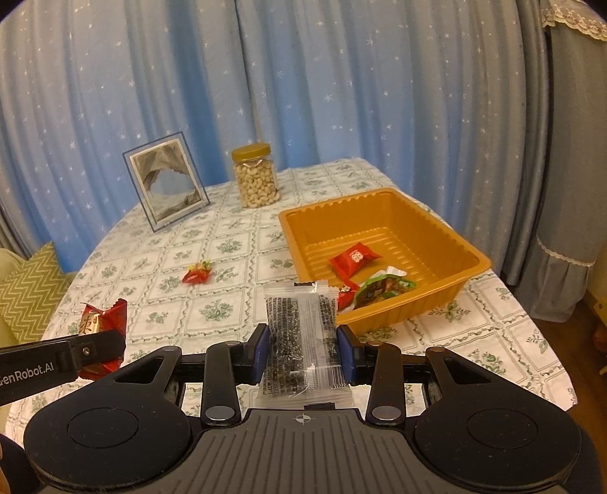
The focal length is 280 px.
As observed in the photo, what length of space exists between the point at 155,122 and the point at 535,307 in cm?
179.0

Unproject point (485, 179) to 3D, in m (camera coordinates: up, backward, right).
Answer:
(0.384, -1.067, 0.834)

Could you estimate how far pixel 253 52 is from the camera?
69.0 cm

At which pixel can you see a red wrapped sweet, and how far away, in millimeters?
(353, 258), 401 millimeters

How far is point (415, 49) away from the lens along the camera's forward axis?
0.720m

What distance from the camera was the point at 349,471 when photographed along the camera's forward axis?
4.1 cm

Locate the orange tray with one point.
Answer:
(470, 262)

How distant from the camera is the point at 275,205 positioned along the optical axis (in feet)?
2.136

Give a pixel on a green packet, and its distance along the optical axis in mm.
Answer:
(383, 287), 346 mm

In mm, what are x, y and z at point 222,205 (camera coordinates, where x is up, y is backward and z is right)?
(151, -716, -209)

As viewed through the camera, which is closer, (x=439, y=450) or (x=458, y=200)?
(x=439, y=450)

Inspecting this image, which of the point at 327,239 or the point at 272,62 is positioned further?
the point at 272,62

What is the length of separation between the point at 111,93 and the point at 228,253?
0.792 m

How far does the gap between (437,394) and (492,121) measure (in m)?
1.305

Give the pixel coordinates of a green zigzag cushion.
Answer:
(27,293)

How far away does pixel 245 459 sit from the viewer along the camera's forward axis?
4.3 cm

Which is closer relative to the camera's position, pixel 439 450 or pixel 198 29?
pixel 439 450

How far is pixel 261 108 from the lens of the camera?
2.621ft

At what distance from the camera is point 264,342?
0.376 feet

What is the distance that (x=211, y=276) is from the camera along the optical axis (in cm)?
46.5

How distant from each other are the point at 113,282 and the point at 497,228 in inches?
59.12
